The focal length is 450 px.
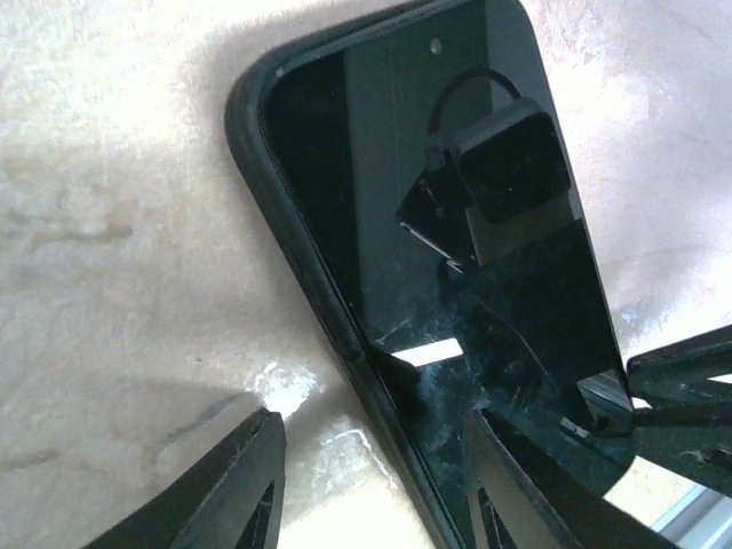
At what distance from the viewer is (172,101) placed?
0.083 metres

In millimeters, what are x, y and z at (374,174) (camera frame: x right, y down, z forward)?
(1, -22, 95)

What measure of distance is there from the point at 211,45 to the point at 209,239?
3.8cm

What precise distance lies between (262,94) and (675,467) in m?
0.138

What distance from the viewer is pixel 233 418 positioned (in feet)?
0.307

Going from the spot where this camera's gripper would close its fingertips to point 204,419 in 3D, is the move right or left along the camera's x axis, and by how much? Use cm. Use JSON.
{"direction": "left", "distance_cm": 3.4}

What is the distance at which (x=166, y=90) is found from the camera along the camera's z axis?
0.272 ft

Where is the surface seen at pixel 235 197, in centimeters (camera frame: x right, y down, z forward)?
(-2.7, -1.6, 9.1)

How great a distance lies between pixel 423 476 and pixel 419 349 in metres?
0.033

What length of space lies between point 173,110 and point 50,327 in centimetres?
4.5

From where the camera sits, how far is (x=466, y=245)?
0.109 meters

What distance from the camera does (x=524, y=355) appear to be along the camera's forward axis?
123mm

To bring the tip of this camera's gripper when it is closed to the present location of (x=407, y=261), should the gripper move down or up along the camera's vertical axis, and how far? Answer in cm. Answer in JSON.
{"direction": "up", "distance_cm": 3.7}

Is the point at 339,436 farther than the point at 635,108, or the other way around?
the point at 635,108

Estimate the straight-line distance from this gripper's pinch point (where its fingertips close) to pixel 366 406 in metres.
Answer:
0.011

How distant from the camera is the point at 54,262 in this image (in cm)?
7.6

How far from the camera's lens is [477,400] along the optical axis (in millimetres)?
117

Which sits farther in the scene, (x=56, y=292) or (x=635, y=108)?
(x=635, y=108)

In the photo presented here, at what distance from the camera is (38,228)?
0.074m

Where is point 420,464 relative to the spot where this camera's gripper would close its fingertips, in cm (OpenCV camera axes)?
(1.2, 1.3, 1.4)

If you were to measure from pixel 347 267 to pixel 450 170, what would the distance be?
0.034m

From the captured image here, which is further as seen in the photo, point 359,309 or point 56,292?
point 359,309

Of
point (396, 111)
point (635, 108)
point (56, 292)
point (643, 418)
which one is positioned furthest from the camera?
point (635, 108)

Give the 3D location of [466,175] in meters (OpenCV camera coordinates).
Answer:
(0.023, -0.024, 0.107)

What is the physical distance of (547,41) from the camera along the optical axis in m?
0.137

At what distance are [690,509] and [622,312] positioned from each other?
4.77 inches

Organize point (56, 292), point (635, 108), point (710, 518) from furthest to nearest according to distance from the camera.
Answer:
point (710, 518) > point (635, 108) > point (56, 292)
